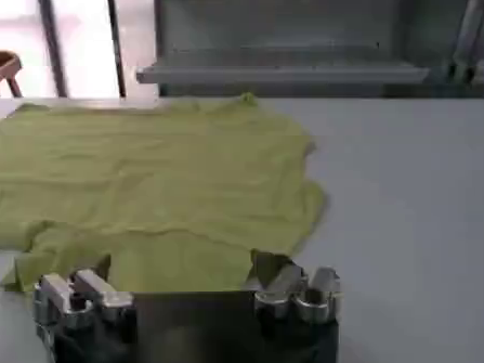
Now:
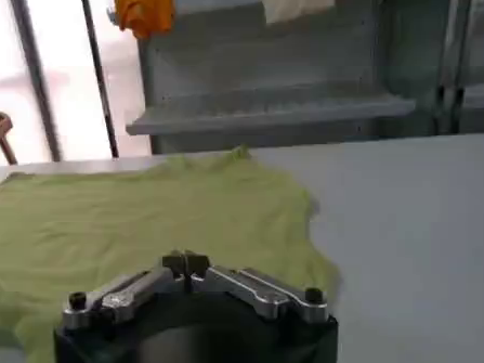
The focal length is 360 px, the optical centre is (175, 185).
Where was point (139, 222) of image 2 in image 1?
[145, 151]
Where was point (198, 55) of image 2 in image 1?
[215, 7]
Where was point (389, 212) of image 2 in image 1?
[382, 158]
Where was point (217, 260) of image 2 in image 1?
[216, 189]
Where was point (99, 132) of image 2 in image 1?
[108, 81]
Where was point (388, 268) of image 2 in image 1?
[372, 200]
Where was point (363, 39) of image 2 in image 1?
[386, 3]
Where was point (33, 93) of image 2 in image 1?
[43, 34]
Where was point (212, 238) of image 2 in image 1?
[213, 168]
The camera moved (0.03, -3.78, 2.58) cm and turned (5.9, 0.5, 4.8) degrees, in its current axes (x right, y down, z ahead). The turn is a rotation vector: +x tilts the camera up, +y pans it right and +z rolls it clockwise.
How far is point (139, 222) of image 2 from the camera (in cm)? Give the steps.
Match in image 1: (145, 151)
Lens distortion: small
With the camera's turn undone = (145, 151) rotated by (-5.9, -0.5, -4.8) degrees = (141, 191)
Parallax in y = 191 - 222 = -31 px
Pixels from centre = 191 - 185 = 6 px
Depth = (focal length * move down - pixels from centre * move ahead) / parallax = (360 * (-3.78) - 6 * 2.58) / (-31) = (-1360.8 - 15.48) / (-31) = -1376.28 / (-31) = 44.4 cm
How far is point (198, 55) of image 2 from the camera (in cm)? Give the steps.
Match in image 1: (215, 7)
Lens distortion: small
With the camera's turn undone = (215, 7) rotated by (-5.9, -0.5, -4.8) degrees = (197, 49)
Parallax in y = 49 - 55 = -6 px, too small to triangulate
Depth: about 145.7 cm
